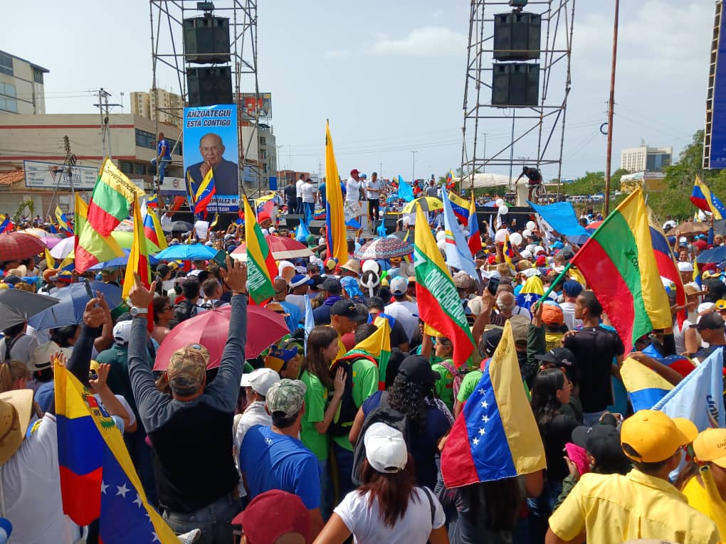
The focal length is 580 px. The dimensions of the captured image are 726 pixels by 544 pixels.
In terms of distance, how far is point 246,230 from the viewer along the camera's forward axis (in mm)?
5914

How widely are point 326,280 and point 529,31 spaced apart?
15.3 meters

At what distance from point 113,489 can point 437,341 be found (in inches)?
115

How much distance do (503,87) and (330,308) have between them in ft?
51.5

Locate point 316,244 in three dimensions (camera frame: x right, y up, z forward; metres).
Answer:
(-1.10, 0.65, 13.76)

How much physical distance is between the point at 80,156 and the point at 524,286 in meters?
55.2

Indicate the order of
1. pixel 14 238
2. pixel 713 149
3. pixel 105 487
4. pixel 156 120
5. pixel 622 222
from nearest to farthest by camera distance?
pixel 105 487 → pixel 622 222 → pixel 14 238 → pixel 713 149 → pixel 156 120

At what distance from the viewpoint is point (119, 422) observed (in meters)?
3.32

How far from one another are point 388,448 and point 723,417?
6.62ft

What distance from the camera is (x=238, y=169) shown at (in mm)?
17578

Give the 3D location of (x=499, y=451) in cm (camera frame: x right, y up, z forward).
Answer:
(68, -90, 292)

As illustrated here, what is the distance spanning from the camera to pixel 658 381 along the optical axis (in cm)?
352

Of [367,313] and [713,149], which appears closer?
[367,313]

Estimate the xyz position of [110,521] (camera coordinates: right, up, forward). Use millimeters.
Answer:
(-1017, -1007, 2357)

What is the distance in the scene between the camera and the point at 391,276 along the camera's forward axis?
7.54 m

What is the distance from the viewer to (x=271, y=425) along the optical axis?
3.21 m

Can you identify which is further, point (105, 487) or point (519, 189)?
point (519, 189)

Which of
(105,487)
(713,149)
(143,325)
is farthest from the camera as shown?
(713,149)

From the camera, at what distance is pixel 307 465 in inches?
110

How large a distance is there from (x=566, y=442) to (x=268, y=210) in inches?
483

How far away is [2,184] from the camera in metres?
45.6

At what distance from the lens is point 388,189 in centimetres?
4528

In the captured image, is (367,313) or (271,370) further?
(367,313)
